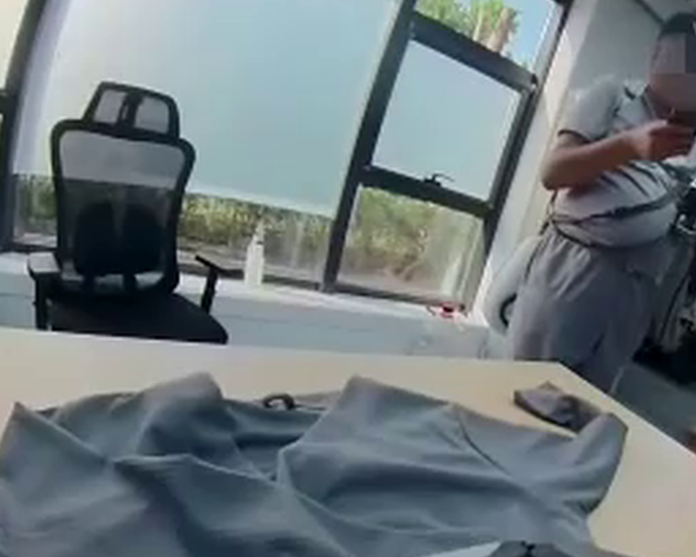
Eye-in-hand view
From the viewpoint of this photo, the surface at (292, 156) is 214.5 centimeters away.
Out of the person located at (610, 237) and the crumpled grey long-sleeved garment located at (186, 504), closest to the camera is the crumpled grey long-sleeved garment.
The estimated depth of the surface at (498, 107) from the camera is 224.3 centimeters.
Seen from the camera, the surface at (439, 286) lies at a depth of 253.2 centimeters.
Ranking the surface at (164, 305) and the surface at (664, 39) by depth, the farther comes out as the surface at (164, 305).
Depth-wise, of the surface at (213, 351) and the surface at (659, 180), the nearer is the surface at (213, 351).
The straight-line distance between the crumpled grey long-sleeved garment located at (186, 504) and the surface at (164, 305) is 138.0 centimeters.
